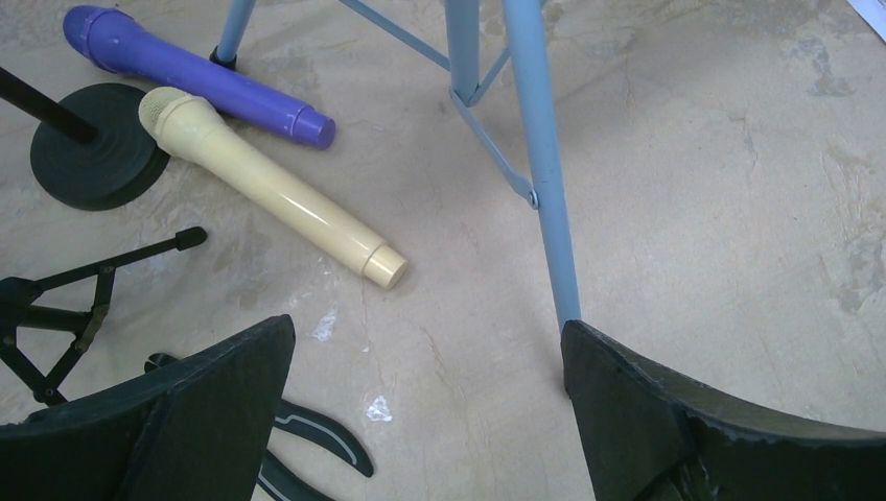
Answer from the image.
**Question:** Which item is farther from the fingertips of the robot's gripper, the black tripod holder at (x=20, y=289) or the purple microphone at (x=106, y=36)?
**Answer:** The purple microphone

**Question:** Pick the one farther from the gripper's fingertips: the black round-base holder at (x=96, y=174) or the tan microphone at (x=183, y=122)?
**Answer:** The black round-base holder

